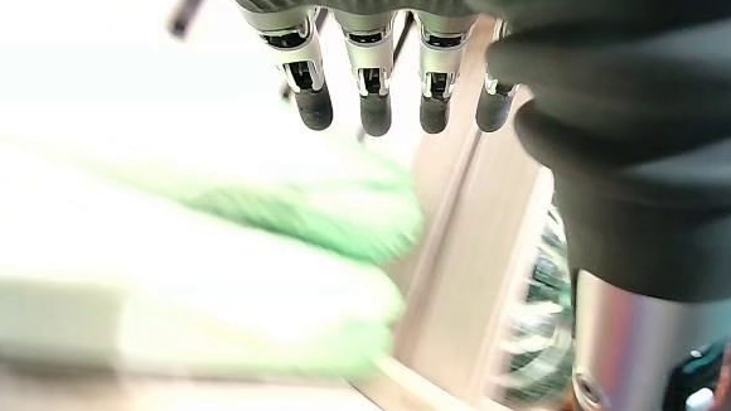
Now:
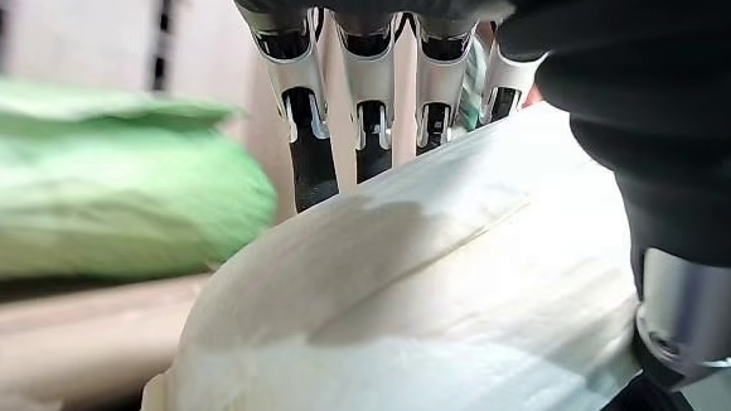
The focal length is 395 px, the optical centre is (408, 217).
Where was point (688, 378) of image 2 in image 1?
on the gripper
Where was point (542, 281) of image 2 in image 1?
out of view
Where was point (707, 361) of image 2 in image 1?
on the gripper
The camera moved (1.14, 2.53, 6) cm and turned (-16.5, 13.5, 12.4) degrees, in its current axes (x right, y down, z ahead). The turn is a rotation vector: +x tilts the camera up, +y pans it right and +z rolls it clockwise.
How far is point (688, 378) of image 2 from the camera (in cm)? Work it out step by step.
In image 1: it moves with the camera, so can't triangulate
Depth by eye ≈ 8.3 cm
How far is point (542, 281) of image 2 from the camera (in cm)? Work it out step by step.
In image 1: out of view, so can't triangulate
Depth by eye ≈ 9.2 cm
